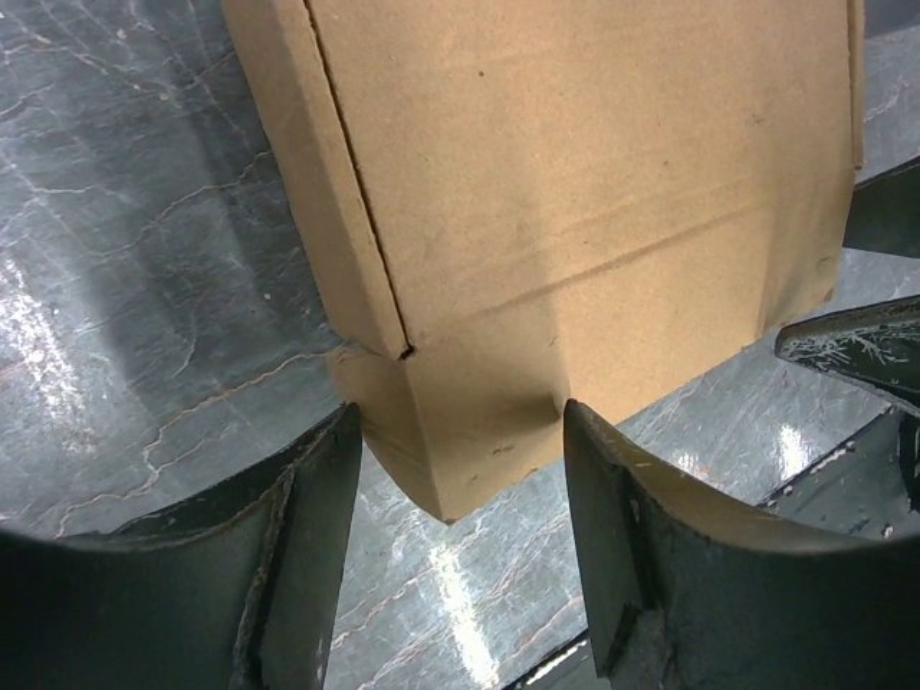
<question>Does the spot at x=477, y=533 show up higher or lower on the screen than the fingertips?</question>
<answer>Lower</answer>
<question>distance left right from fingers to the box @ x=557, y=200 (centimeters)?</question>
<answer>2.3 cm right</answer>
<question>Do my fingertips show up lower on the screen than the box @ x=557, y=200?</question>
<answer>Yes</answer>
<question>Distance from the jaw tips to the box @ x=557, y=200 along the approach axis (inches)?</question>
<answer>Roughly 1.2 in</answer>
